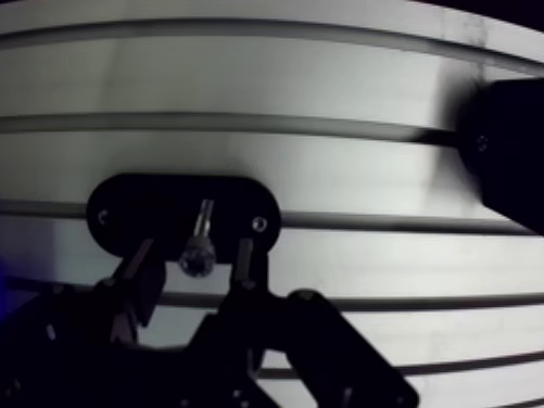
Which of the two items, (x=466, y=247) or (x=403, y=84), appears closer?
(x=403, y=84)

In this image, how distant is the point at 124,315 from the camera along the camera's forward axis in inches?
4.86

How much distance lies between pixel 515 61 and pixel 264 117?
0.155 metres

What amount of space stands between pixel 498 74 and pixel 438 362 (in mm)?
187

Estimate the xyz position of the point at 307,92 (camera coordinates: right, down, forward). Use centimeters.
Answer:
(1.8, -5.7, 20.7)

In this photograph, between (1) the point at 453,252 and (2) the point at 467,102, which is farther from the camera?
(1) the point at 453,252

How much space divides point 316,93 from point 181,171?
3.17 inches

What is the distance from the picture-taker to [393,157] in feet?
0.708

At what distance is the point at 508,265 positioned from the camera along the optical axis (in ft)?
0.764

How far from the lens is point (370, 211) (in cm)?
22.2

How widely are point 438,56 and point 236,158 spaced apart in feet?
0.403

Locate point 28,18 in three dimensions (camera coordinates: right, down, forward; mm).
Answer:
(-138, -106, 190)

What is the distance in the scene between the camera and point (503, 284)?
23.6 centimetres

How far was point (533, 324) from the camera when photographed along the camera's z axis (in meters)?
0.245

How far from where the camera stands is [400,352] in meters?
0.244

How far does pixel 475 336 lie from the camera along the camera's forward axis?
0.244m

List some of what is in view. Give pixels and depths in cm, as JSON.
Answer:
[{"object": "dark block", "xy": [543, 152], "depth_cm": 16.2}]
